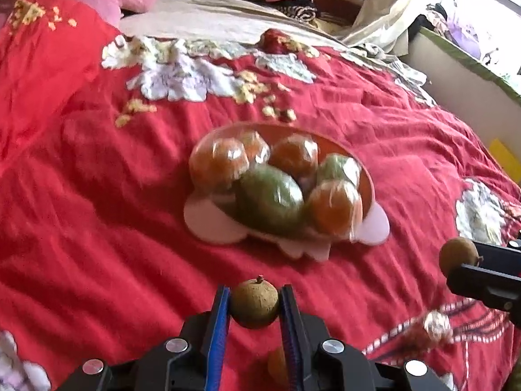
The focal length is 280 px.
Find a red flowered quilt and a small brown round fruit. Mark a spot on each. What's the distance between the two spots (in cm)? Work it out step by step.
Red flowered quilt: at (52, 220), depth ≈ 16.3 cm
Small brown round fruit: at (255, 305), depth ≈ 10.9 cm
Difference in the image plane ≈ 15.2 cm
Depth difference = 16.3 - 10.9 = 5.4 cm
Distance = √(difference in the image plane² + depth difference²) = √(15.2² + 5.4²) = 16.1 cm
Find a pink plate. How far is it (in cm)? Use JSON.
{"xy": [376, 227], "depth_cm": 20.3}
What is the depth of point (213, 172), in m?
0.179
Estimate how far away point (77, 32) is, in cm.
25.4
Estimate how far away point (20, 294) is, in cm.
12.1
